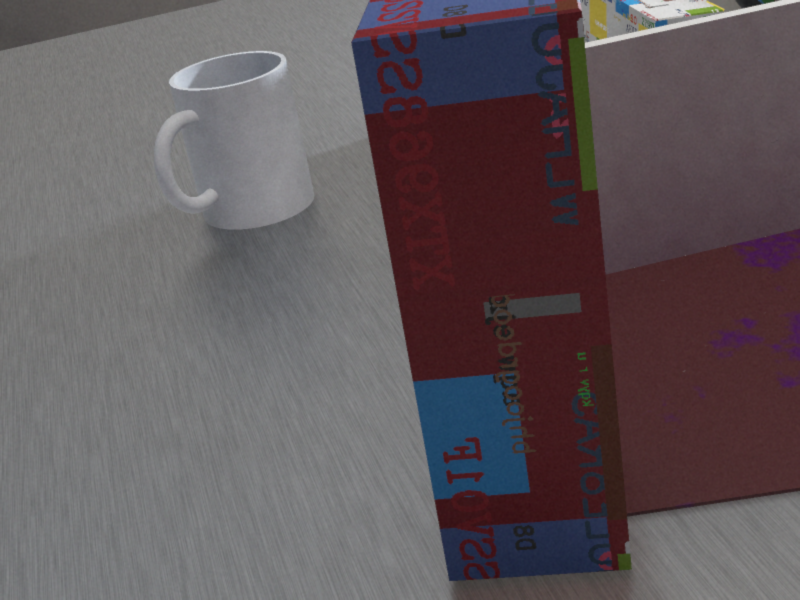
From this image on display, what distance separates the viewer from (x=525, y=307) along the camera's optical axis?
1.208 ft

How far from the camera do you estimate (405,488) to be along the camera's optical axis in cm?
48.0

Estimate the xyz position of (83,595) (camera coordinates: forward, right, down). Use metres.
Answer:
(0.453, -0.121, 0.113)

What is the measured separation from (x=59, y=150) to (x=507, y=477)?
0.65 m

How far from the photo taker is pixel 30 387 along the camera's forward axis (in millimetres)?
606

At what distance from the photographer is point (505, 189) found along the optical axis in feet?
1.15

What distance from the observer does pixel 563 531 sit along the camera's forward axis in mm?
408

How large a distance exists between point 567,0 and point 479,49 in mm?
29

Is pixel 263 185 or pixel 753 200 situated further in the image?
pixel 263 185

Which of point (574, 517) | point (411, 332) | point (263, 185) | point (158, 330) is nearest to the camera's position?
point (411, 332)

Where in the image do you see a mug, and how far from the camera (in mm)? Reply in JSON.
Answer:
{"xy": [237, 141], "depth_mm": 717}

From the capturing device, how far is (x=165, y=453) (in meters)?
0.53

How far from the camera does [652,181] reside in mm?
593

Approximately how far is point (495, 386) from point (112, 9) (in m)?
3.69

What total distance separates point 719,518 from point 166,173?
0.40 meters

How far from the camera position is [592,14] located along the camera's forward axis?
0.73 metres

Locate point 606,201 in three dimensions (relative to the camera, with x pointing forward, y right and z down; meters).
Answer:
(0.593, 0.103, -0.049)
